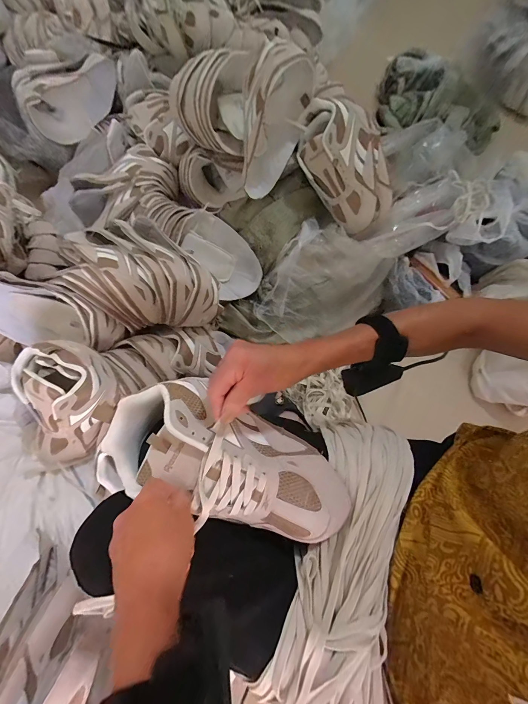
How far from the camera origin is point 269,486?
0.305 meters

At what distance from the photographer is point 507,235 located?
69.5cm

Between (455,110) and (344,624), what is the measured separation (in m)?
1.374

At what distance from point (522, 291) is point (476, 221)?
0.195m

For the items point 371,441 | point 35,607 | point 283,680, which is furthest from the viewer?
point 35,607

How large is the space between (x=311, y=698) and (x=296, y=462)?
193 millimetres

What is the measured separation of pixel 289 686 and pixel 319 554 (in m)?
0.104

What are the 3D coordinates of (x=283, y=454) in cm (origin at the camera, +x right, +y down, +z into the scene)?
(2.1, 11.6, 33.1)

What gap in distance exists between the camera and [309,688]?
0.849 feet

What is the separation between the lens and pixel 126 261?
0.544 m

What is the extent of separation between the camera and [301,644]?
10.67 inches

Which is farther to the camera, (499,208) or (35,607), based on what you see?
(499,208)

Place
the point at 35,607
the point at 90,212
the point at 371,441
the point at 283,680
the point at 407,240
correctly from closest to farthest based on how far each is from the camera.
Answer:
1. the point at 283,680
2. the point at 371,441
3. the point at 35,607
4. the point at 407,240
5. the point at 90,212

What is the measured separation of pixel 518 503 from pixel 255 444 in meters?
0.233

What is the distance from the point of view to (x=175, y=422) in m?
0.297

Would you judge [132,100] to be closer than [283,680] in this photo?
No

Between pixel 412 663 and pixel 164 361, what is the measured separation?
23.22 inches

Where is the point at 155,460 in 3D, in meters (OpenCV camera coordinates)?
(-0.112, 0.112, 0.303)

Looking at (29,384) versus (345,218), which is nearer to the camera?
(29,384)

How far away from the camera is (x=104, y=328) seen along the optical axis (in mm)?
581

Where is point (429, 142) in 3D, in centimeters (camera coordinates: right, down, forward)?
(43.0, -54.4, 76.3)

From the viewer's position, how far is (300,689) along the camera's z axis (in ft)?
0.852

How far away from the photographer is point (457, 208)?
2.159 ft
